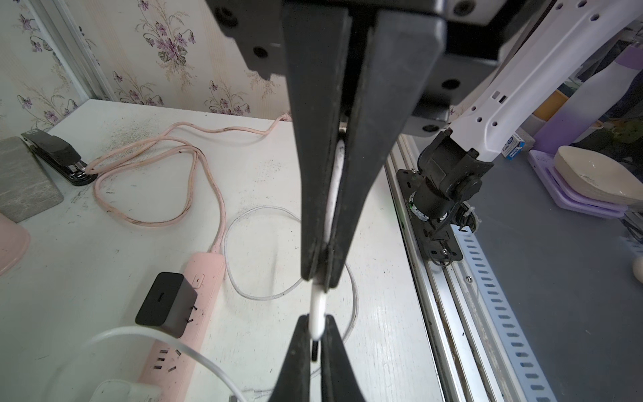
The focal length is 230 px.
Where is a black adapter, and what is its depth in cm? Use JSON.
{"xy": [165, 302], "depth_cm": 22.0}
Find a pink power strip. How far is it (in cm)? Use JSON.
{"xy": [201, 288], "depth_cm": 28.0}
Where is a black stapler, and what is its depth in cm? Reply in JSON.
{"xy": [59, 156], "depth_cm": 35.2}
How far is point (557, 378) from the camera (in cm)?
29.0
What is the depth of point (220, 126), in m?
0.532
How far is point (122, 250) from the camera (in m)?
0.325
